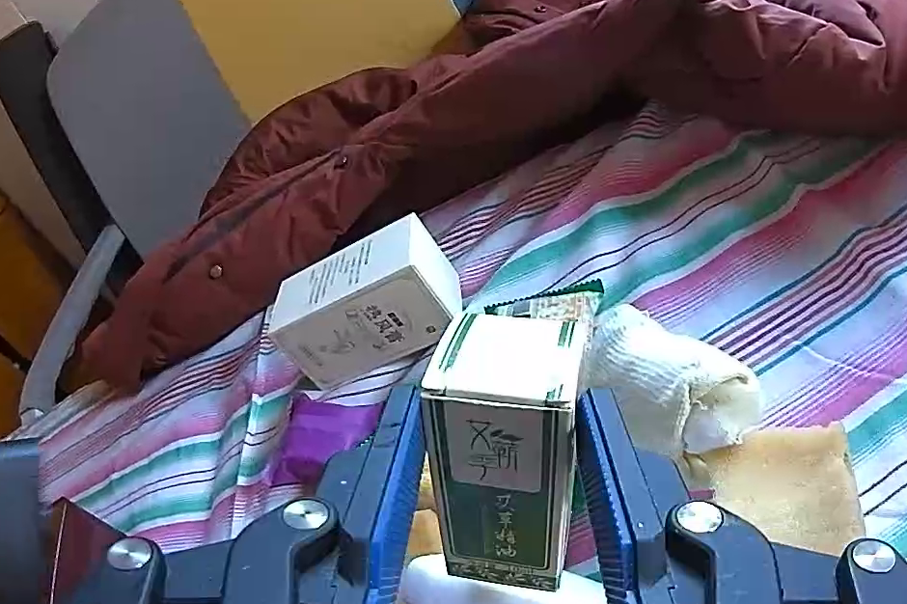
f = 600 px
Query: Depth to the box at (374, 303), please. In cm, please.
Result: About 29.4 centimeters.
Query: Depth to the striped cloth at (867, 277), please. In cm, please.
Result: About 22.9 centimeters.
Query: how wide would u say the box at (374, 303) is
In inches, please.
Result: Roughly 2.6 inches.
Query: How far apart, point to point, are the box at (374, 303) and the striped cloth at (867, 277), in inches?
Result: They're about 9.3 inches apart.
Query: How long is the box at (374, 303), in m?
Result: I make the box at (374, 303) about 0.104 meters.
